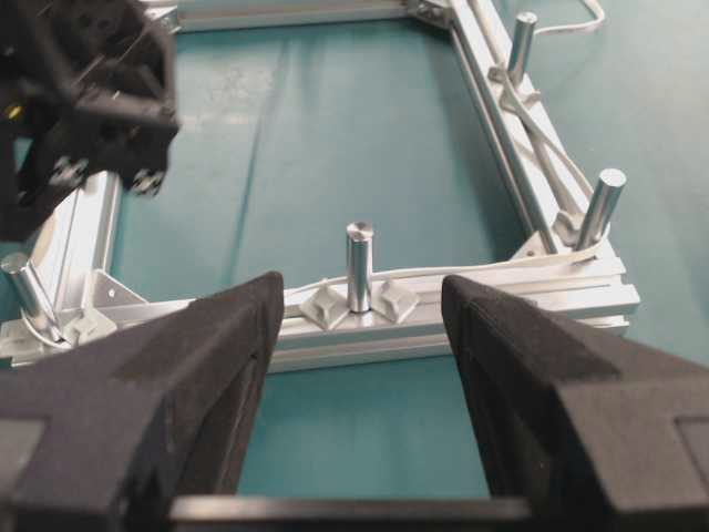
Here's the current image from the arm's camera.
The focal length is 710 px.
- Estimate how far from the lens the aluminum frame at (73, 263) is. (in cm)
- 37.4 cm
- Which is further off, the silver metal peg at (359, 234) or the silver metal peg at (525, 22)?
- The silver metal peg at (525, 22)
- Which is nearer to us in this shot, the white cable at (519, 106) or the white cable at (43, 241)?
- The white cable at (43, 241)
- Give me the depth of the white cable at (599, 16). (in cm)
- 58.9 cm
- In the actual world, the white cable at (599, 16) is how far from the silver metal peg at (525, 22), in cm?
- 20.5 cm
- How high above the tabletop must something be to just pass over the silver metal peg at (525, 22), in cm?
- 8.5 cm
